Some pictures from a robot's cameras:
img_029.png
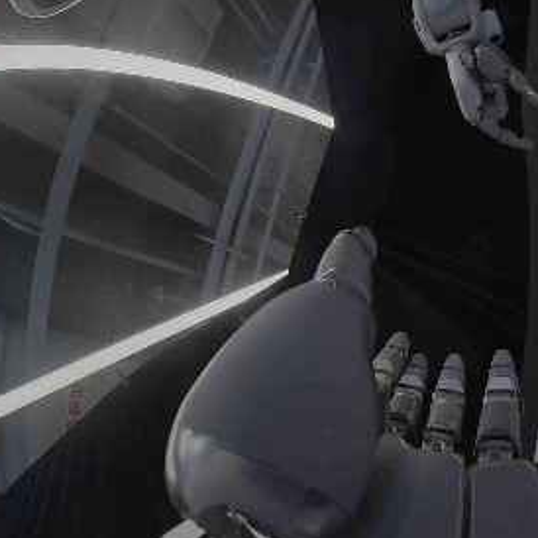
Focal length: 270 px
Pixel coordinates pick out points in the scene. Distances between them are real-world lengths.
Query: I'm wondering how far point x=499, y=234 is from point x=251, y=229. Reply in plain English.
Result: About 2.04 m, straight-line.
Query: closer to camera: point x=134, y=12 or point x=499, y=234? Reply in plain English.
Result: It looks like point x=499, y=234 is nearer.
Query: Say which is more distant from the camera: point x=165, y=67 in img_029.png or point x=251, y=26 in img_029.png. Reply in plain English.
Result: I'd go with point x=251, y=26 in img_029.png.
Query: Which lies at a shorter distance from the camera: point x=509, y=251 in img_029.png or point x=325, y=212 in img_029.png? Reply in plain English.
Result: Point x=509, y=251 in img_029.png is nearer.
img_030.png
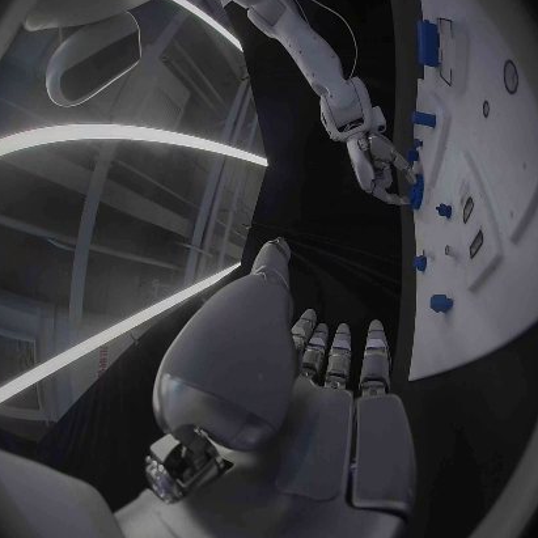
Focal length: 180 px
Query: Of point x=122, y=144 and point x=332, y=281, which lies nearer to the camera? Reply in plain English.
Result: Point x=332, y=281, I think.
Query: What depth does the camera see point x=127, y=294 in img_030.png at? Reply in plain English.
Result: 2.00 m or so.
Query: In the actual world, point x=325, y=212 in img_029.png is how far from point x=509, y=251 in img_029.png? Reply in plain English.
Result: My estimate is 0.97 m.
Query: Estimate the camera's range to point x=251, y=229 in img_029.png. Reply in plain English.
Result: Roughly 2.54 m.
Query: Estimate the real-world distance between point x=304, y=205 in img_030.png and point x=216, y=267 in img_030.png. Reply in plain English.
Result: Somewhere around 1.60 m.
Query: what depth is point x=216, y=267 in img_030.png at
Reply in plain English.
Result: Roughly 2.51 m.
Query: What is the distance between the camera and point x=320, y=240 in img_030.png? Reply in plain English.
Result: That's 1.20 m.
